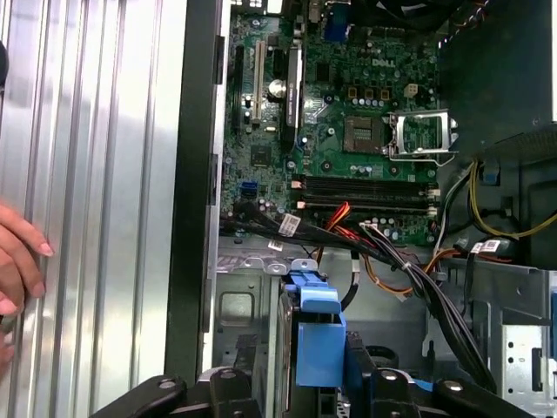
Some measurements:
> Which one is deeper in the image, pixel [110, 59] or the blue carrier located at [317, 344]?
pixel [110, 59]
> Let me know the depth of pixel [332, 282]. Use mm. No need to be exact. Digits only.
382
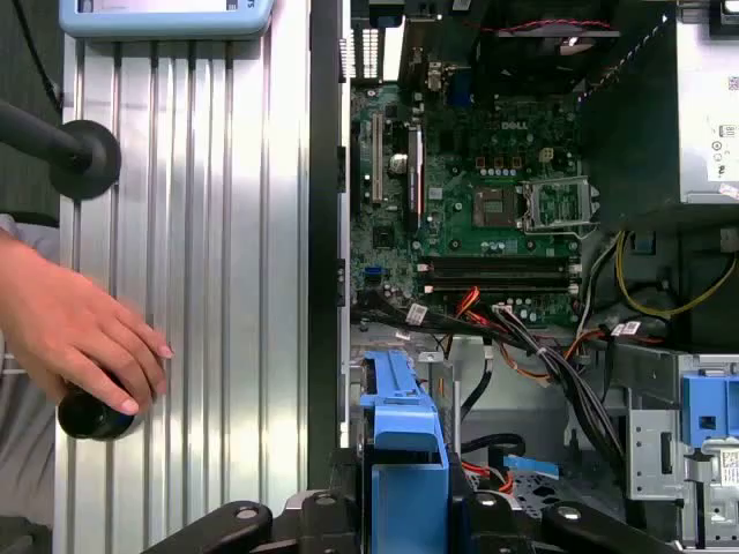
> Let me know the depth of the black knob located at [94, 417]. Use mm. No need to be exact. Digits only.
418
